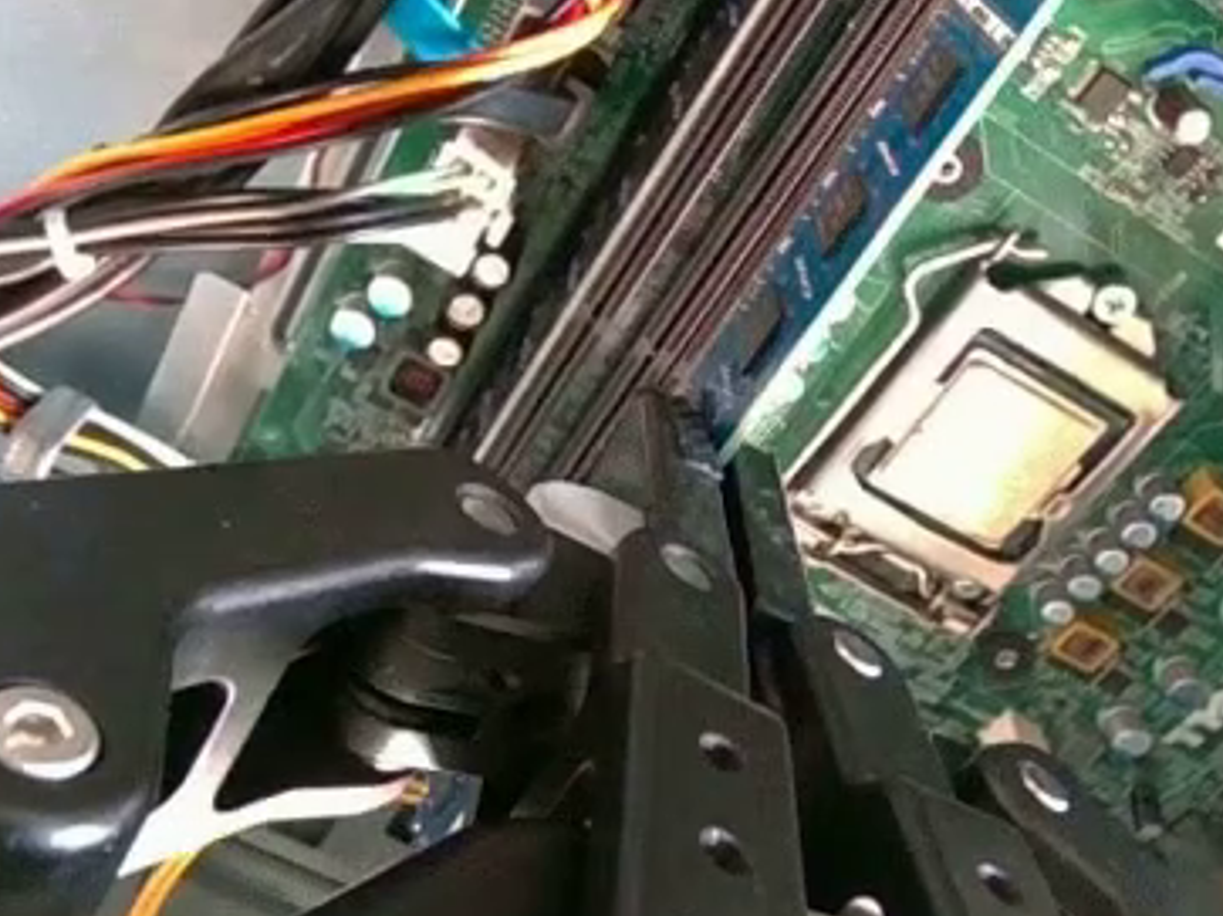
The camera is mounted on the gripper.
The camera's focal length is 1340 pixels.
Prompt: Is the processor socket small enough across to fit a 2 inches opening? Return a boolean.
Response: False

